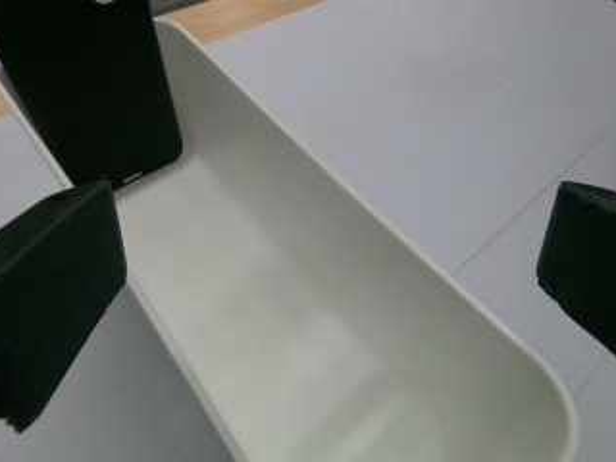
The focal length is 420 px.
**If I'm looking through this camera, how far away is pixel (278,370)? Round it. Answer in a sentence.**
I'd estimate 9 inches.

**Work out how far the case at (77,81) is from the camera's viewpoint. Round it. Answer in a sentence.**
The depth is 9 inches.

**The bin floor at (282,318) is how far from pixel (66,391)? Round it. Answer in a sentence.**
It comes to 4 inches.

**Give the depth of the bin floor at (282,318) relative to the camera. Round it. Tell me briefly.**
Close to 9 inches.

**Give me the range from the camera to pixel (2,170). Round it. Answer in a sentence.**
I'd say 11 inches.

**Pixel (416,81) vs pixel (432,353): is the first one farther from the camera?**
Yes

